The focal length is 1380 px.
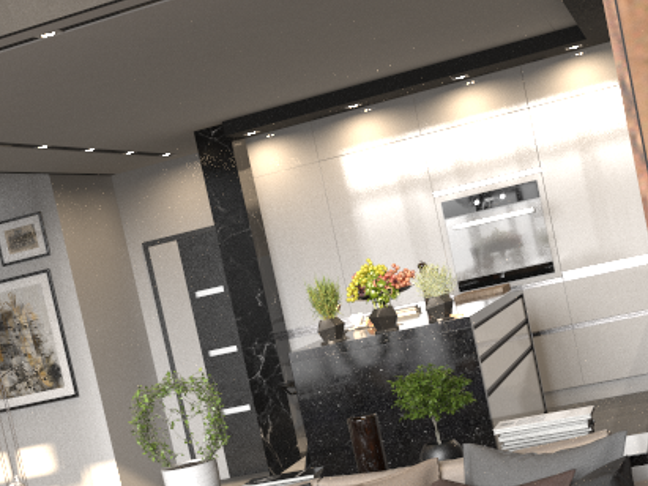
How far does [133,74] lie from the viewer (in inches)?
272

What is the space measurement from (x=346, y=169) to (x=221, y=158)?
0.88m

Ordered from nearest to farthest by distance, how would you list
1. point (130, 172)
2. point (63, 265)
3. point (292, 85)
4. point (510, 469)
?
point (510, 469), point (292, 85), point (63, 265), point (130, 172)

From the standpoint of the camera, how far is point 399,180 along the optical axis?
978 centimetres

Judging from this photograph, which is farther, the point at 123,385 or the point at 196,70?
the point at 123,385

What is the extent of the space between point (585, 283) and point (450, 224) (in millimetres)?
996

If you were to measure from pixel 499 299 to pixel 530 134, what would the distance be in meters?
2.26

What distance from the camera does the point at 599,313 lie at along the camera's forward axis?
31.1 feet

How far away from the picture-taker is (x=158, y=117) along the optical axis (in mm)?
8639

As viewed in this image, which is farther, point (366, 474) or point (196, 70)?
point (196, 70)

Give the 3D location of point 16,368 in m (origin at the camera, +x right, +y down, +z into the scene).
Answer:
(-2.35, 0.95, 10.40)

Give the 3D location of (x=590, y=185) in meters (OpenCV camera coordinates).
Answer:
(1.76, -0.36, 9.48)

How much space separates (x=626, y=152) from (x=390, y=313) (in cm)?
329

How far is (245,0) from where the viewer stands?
580cm

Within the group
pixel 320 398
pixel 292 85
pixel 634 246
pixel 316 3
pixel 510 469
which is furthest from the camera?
pixel 634 246

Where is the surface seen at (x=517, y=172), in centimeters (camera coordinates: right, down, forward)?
(130, -45, 959)

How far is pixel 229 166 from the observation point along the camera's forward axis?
973 cm

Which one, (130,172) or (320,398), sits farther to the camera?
(130,172)

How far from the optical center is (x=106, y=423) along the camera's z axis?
1025 cm

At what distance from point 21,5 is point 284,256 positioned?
16.0 feet

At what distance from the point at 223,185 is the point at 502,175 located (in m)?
1.91

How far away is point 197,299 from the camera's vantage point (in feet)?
37.0

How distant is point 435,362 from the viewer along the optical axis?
6564 millimetres
